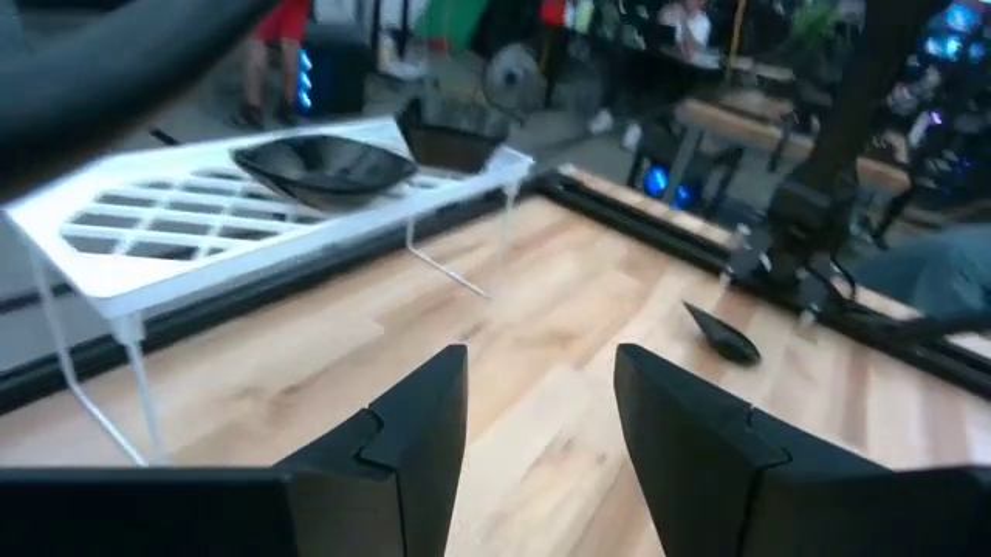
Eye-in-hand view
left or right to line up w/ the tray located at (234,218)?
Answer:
left
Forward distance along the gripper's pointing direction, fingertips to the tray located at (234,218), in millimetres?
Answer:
203
